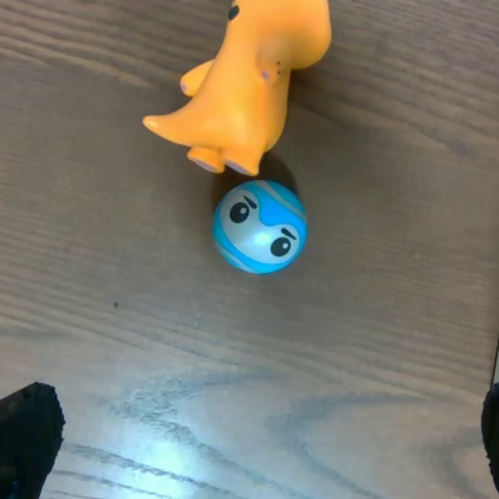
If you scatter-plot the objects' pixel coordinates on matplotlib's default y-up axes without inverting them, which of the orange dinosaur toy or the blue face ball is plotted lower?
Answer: the orange dinosaur toy
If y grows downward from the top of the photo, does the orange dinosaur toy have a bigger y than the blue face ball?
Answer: no
